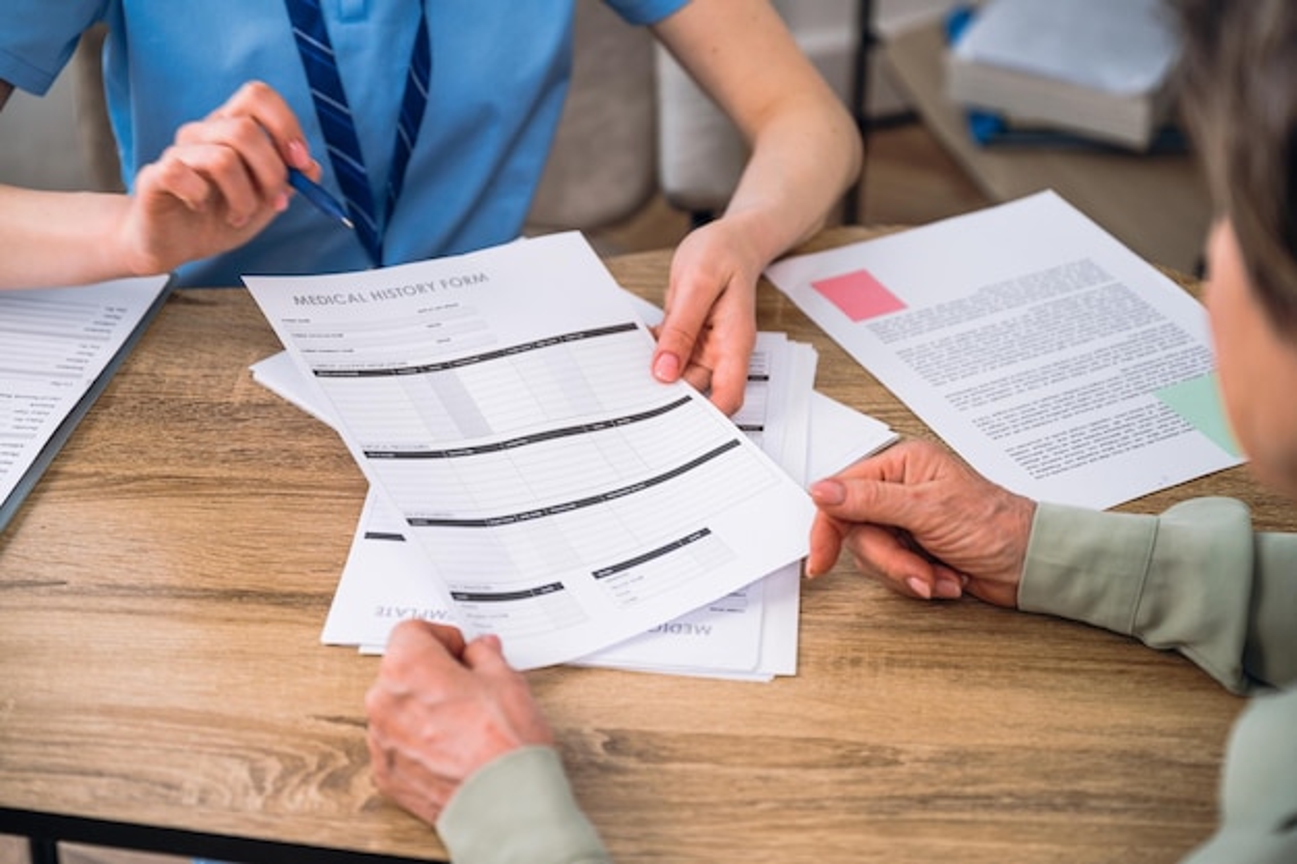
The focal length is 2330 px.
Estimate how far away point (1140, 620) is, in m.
1.314
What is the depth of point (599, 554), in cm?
134.2
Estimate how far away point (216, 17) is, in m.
1.603
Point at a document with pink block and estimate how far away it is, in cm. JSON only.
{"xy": [1028, 347], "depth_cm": 154.1}
